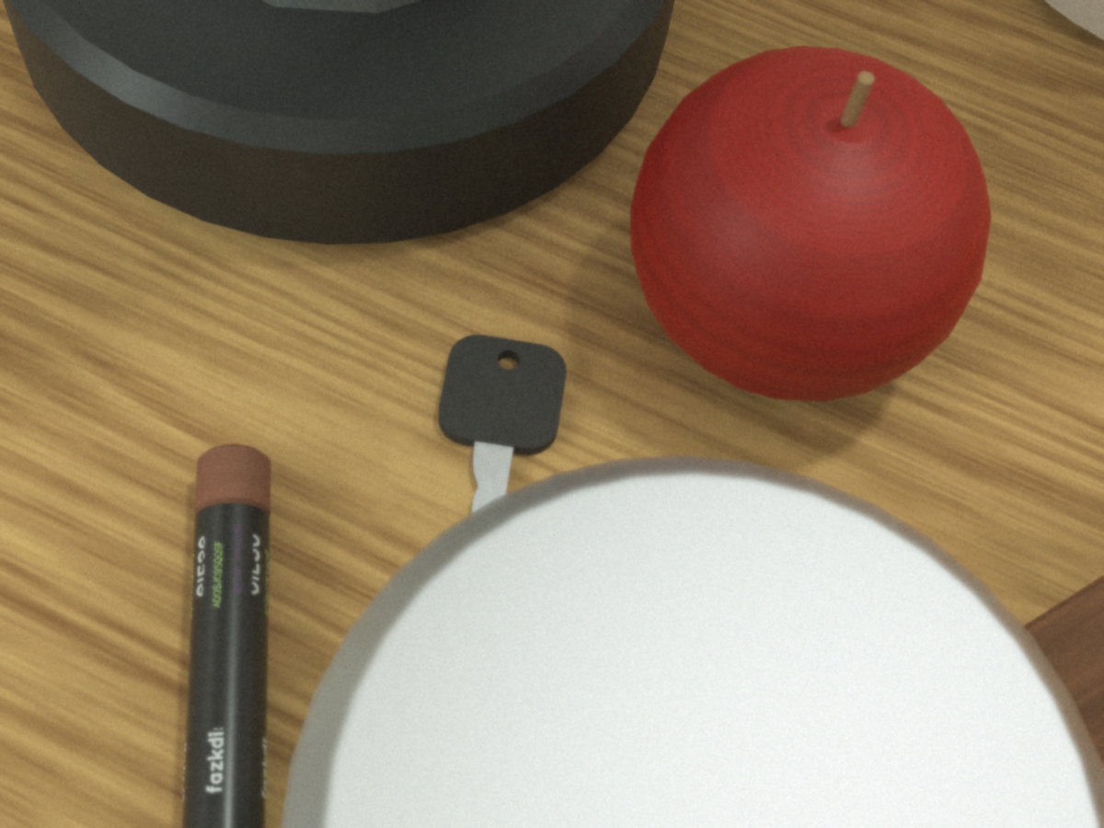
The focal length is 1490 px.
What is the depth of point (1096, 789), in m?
0.132
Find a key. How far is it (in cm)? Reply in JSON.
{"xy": [500, 405], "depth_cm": 26.6}
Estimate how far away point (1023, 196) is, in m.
0.302
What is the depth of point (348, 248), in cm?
28.2
